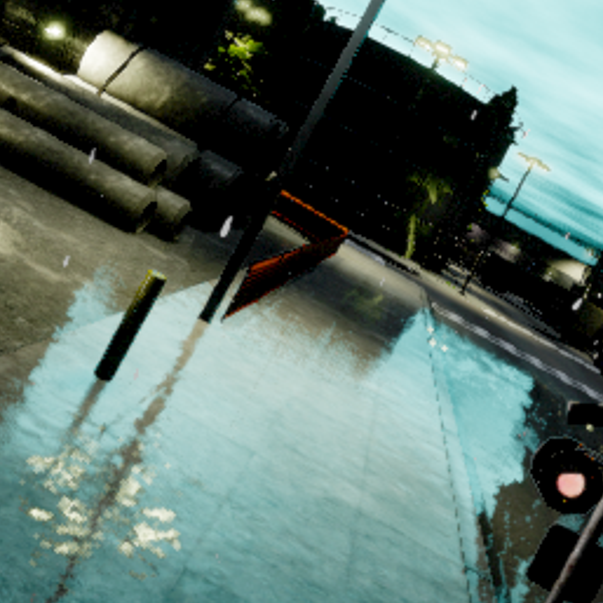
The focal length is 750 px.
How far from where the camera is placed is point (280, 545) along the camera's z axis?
6.76 metres

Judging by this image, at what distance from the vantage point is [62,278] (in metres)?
11.1

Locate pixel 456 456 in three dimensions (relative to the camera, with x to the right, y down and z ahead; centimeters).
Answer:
(245, 235, 1182)

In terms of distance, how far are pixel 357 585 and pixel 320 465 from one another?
2.18m

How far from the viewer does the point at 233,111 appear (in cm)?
2121

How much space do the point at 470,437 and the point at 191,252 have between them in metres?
7.35

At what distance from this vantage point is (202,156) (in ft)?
68.0

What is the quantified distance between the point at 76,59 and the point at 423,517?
1942 cm

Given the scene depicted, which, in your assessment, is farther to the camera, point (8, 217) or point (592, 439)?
point (592, 439)

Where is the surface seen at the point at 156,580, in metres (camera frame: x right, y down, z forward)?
(-0.94, 1.84, 5.52)

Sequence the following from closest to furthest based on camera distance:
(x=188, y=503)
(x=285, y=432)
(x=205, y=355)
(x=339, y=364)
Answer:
1. (x=188, y=503)
2. (x=285, y=432)
3. (x=205, y=355)
4. (x=339, y=364)

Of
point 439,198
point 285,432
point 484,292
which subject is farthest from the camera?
point 484,292

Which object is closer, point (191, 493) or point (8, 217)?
point (191, 493)

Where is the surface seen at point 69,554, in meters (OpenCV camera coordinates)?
(-1.46, 1.60, 5.35)

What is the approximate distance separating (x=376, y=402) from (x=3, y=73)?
10.7m

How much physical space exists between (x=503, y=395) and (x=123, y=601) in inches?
680

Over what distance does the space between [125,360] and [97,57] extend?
1505 cm

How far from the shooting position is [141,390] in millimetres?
8386

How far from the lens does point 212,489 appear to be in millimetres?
7107

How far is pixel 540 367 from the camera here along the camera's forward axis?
32.8 metres

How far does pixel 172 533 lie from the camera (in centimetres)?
615

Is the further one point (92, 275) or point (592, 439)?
point (592, 439)

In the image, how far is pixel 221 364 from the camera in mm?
10477
